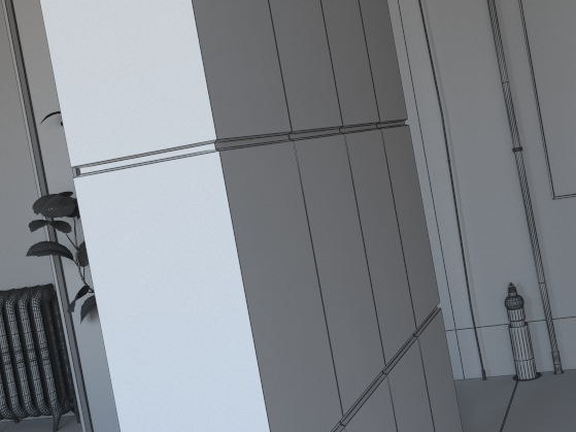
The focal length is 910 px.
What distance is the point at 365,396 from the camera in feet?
9.38

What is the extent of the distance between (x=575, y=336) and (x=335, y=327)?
10.5 ft

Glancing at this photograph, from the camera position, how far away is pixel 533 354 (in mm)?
5427

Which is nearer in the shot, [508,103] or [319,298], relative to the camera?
[319,298]

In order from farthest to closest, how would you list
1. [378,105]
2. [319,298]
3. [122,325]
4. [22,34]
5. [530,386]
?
1. [22,34]
2. [530,386]
3. [378,105]
4. [319,298]
5. [122,325]

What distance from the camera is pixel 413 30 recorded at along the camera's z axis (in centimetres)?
550

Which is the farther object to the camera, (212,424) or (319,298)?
(319,298)

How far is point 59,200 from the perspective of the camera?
5.31 m

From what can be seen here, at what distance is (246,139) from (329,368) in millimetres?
709

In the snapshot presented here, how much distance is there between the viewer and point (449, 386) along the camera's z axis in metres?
3.96

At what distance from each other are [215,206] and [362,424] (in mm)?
998

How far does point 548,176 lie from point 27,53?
129 inches

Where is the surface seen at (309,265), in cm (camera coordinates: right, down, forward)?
(6, 14, 253)

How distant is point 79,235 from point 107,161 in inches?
143

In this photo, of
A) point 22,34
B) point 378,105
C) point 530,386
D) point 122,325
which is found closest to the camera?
point 122,325

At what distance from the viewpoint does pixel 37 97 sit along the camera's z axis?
570 centimetres

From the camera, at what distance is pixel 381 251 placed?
3250 millimetres

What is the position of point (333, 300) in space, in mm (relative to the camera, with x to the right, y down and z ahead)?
(133, 246, 2674)

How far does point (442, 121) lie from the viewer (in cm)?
545

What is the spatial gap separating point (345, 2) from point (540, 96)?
93.1 inches

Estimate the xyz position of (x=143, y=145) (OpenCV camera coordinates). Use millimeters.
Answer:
(-336, -164, 2146)

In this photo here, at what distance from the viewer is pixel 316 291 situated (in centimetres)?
255

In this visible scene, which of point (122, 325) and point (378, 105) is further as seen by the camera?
point (378, 105)
